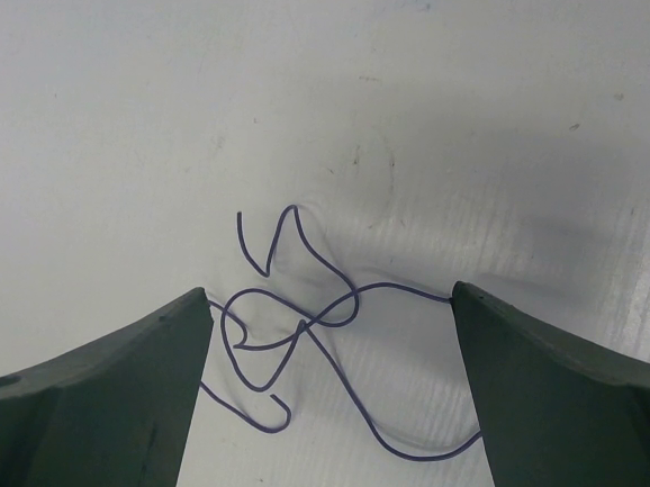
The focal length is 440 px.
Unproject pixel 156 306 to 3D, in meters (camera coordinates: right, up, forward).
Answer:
(-0.094, -0.035, 0.248)

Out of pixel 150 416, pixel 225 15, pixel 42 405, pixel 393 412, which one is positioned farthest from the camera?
pixel 225 15

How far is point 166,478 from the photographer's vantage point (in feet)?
0.360

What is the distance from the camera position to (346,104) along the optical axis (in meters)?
0.197

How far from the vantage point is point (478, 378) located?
0.125 metres

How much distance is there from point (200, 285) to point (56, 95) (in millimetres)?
170

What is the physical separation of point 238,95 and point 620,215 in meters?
0.177

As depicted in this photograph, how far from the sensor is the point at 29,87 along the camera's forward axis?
0.984 feet

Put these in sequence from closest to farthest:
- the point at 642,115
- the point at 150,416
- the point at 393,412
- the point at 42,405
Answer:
the point at 42,405 → the point at 150,416 → the point at 642,115 → the point at 393,412

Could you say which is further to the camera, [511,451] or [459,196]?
[459,196]

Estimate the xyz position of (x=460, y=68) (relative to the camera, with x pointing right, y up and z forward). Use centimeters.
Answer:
(5.5, 7.1, 17.5)

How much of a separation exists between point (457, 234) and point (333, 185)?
0.060m

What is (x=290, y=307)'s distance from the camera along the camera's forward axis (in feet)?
0.689

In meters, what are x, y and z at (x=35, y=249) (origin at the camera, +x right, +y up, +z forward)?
(-0.194, -0.004, 0.297)

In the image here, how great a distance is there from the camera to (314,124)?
0.670ft

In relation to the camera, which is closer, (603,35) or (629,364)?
(629,364)

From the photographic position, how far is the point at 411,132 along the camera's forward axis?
184 millimetres

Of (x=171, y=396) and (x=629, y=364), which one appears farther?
(x=171, y=396)

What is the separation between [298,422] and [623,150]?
0.578 feet

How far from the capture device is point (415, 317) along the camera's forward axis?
0.183m

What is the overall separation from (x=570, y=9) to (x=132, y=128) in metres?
0.226

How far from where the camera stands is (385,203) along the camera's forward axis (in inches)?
7.45

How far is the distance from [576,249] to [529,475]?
0.093 meters
